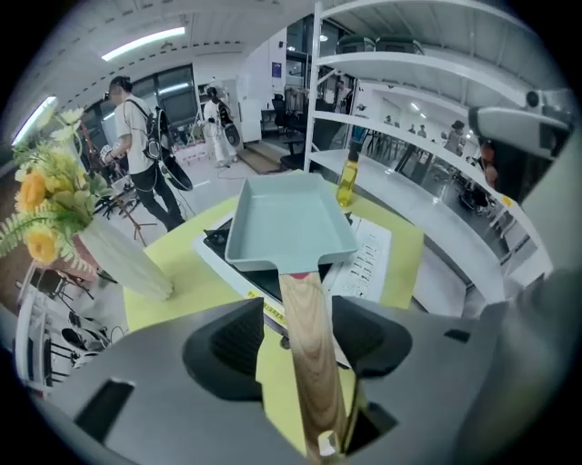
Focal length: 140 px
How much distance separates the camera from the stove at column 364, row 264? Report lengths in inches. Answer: ~8 inches
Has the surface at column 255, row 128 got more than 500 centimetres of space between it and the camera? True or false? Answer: false
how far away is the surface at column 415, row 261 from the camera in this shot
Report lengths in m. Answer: ~0.30 metres
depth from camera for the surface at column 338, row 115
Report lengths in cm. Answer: ~75 centimetres
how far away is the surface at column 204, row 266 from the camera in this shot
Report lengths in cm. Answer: ~28 centimetres
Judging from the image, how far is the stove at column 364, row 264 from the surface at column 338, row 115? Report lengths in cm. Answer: ~104 centimetres
